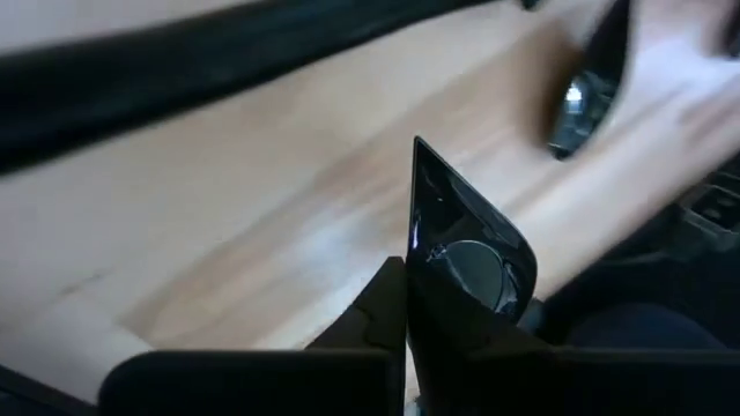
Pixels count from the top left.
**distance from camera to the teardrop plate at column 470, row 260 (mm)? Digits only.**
113

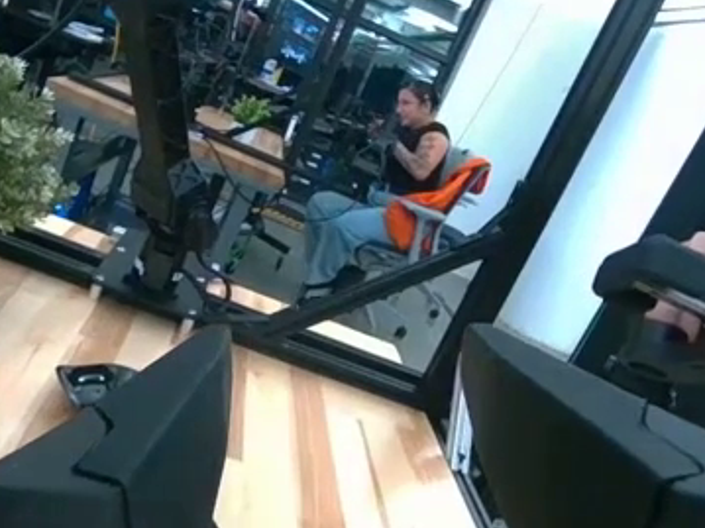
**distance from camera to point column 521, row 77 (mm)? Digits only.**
4302

